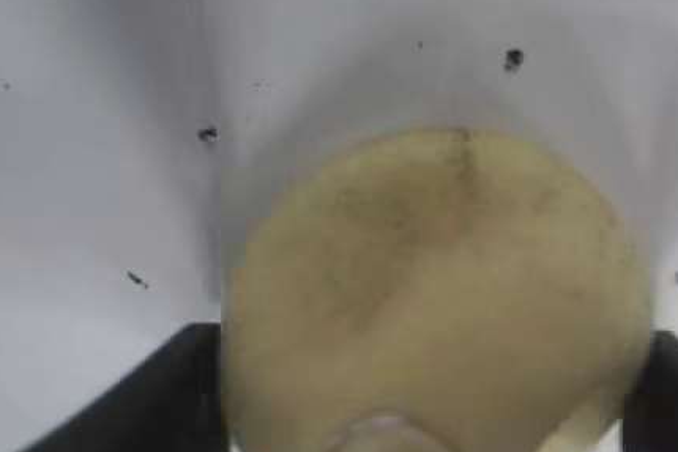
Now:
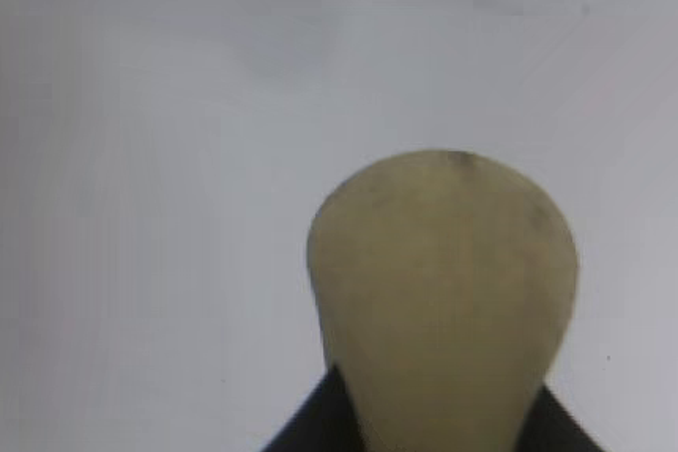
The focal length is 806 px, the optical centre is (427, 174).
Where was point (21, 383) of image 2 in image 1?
out of view
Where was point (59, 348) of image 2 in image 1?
out of view
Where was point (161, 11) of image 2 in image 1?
out of view
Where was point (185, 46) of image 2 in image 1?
out of view
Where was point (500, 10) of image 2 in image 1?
out of view
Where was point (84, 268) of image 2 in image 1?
out of view
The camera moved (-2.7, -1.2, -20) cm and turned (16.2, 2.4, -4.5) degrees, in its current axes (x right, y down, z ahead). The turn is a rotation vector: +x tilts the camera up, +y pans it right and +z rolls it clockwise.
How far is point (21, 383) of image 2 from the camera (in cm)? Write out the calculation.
In image 1: out of view, so can't triangulate
Depth by eye ≈ 32.7 cm
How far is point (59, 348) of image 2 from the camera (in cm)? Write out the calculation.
In image 1: out of view, so can't triangulate
Depth by eye ≈ 32.7 cm
